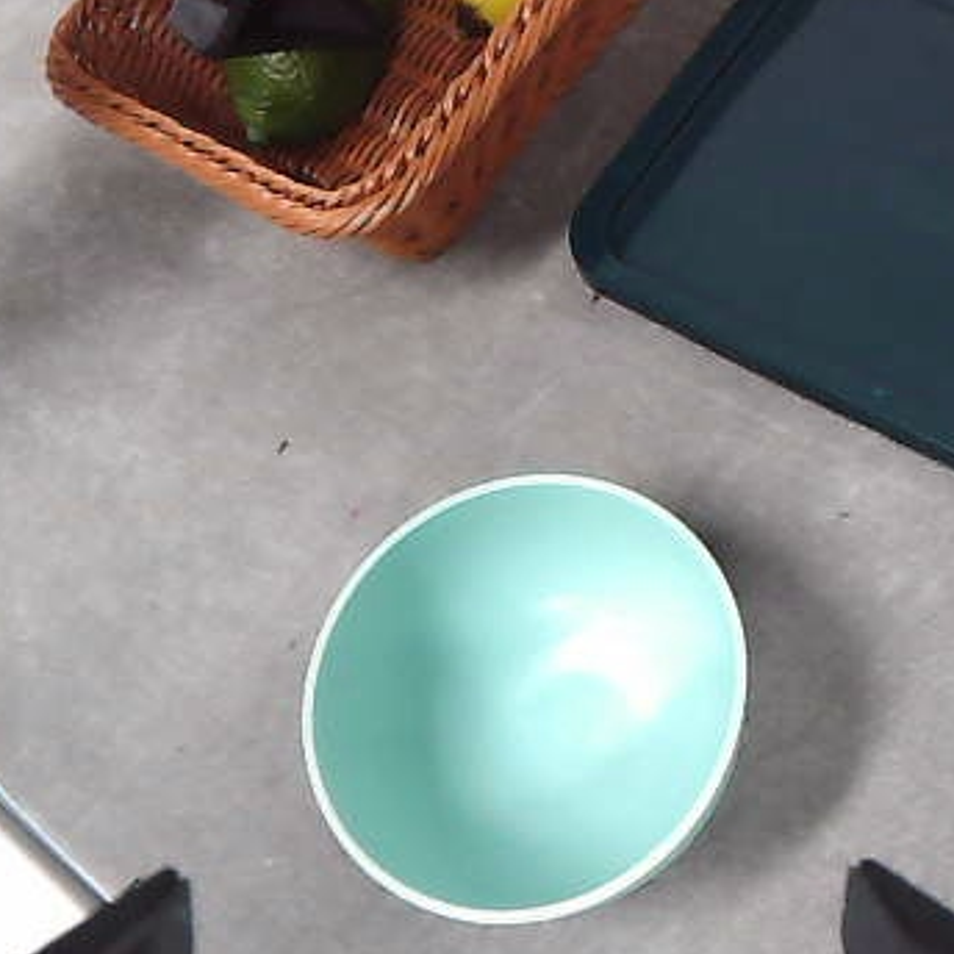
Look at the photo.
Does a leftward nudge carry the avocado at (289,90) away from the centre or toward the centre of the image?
away from the centre
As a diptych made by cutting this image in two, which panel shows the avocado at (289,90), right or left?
left
